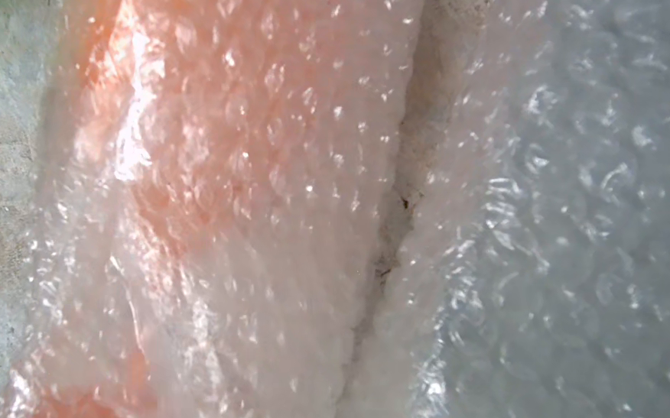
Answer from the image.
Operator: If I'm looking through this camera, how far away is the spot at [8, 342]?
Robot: Approx. 20.4cm.
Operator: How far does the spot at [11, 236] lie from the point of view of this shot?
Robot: Approx. 21.0cm.
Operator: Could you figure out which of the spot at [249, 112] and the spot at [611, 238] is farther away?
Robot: The spot at [611, 238].
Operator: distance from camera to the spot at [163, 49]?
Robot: Approx. 10.8cm.
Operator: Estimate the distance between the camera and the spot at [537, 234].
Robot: Approx. 15.6cm.
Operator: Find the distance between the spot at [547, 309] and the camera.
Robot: Approx. 15.4cm.
